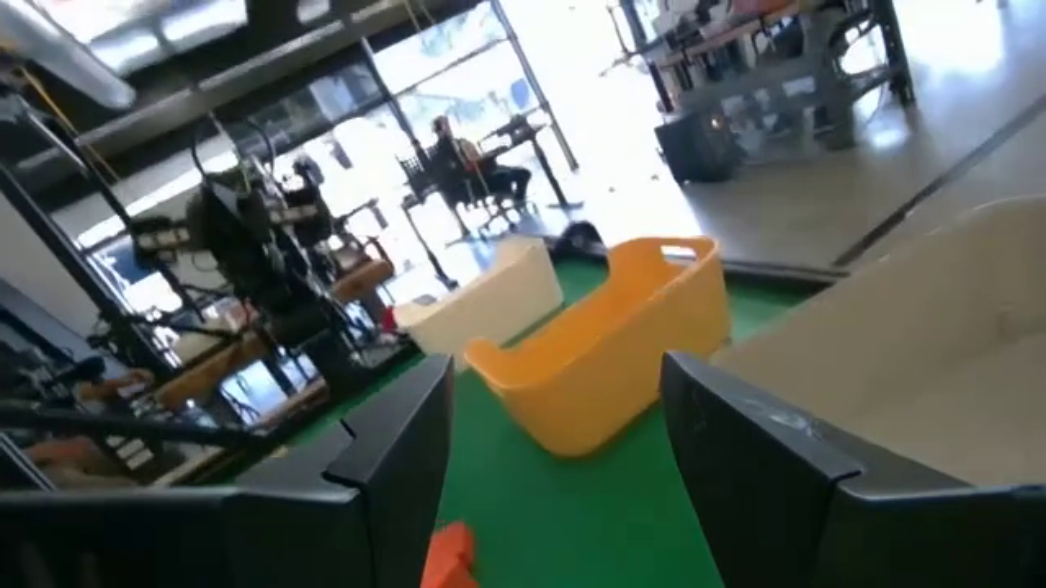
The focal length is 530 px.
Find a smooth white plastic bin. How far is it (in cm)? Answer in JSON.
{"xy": [496, 307], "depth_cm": 60.5}
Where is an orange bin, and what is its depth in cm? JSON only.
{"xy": [572, 381], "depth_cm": 34.4}
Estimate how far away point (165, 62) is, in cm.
362.8
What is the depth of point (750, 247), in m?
2.452
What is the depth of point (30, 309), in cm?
332.8
